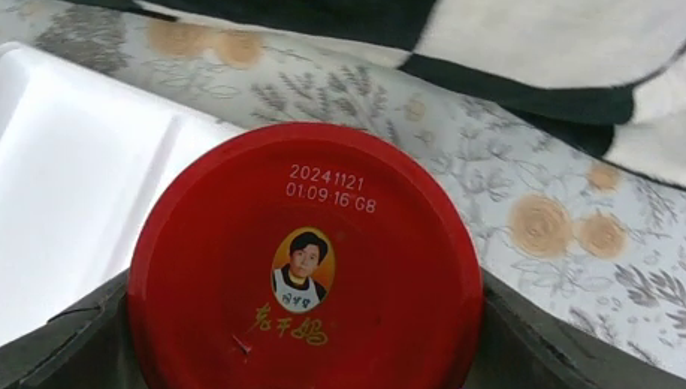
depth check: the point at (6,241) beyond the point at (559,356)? yes
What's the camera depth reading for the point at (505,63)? 0.338 m
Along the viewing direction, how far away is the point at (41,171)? 0.385 m
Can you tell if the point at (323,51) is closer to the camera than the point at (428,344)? no
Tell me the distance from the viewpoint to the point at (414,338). 0.116 m
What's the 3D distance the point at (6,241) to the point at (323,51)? 0.228 m
